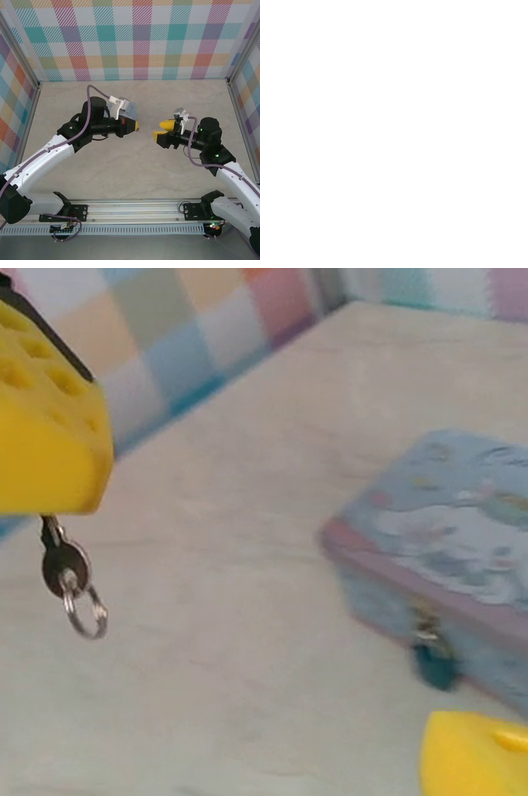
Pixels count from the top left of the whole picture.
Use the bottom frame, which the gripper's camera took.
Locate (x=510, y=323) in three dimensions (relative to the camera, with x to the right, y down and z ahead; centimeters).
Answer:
(25.3, -21.6, 69.4)

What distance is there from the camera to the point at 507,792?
74mm

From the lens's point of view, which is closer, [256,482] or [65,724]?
[65,724]

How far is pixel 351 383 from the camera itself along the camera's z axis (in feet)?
2.338

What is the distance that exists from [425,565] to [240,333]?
58.7cm

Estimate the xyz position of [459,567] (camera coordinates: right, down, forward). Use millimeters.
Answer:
(106, 19, 373)

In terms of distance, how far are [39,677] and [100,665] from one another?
0.193 feet

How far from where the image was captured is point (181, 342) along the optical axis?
2.728 feet

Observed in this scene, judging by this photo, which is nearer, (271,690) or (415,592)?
(415,592)

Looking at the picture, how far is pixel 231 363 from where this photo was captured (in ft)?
2.914

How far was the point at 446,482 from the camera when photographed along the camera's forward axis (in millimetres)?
427

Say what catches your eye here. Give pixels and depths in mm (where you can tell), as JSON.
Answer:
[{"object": "key", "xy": [58, 564], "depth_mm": 147}, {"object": "little ring", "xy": [90, 614]}, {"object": "padlock", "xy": [430, 660], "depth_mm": 394}, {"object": "tin", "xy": [526, 539], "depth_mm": 372}]

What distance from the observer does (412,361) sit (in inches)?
27.64

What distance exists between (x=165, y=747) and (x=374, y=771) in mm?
140

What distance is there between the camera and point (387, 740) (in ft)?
1.293

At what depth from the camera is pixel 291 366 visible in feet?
2.602

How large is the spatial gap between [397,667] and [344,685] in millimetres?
35

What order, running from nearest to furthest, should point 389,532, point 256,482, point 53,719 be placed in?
1. point 389,532
2. point 53,719
3. point 256,482
